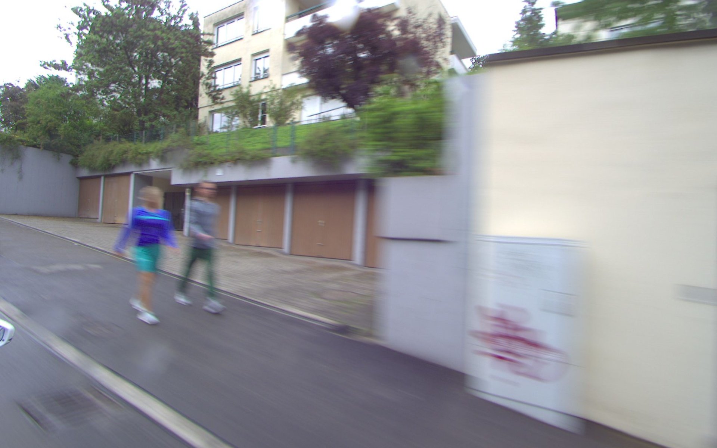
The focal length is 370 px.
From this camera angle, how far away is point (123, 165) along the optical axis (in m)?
17.7

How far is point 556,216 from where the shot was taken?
352 centimetres

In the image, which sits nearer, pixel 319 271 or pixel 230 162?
pixel 319 271

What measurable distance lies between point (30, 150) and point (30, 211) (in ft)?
9.81

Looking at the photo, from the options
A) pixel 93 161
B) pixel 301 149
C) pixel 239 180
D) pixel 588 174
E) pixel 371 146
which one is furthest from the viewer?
pixel 93 161

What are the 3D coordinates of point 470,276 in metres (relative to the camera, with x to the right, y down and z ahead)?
(1.16, 0.43, 3.88)

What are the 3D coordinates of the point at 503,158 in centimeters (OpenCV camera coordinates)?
(147, -74, 378)

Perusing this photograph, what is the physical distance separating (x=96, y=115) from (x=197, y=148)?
12405mm

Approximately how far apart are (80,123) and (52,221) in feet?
23.4

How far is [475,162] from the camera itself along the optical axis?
389 cm

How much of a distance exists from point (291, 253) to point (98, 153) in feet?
42.8

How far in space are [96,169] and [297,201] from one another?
1291 centimetres

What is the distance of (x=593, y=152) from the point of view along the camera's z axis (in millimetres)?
3388

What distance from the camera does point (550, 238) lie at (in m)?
3.53

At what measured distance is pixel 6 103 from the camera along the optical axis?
73.7 ft

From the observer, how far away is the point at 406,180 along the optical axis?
4220 mm

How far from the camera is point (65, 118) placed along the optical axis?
20.8m

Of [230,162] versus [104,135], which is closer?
[230,162]

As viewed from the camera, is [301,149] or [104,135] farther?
[104,135]

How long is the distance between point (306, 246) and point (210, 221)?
7.09 meters

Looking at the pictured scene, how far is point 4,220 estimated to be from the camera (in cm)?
1554

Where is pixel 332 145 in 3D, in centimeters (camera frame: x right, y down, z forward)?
(-79, -244, 1054)

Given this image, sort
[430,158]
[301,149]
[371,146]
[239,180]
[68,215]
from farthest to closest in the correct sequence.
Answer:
[68,215] > [239,180] > [301,149] > [371,146] > [430,158]
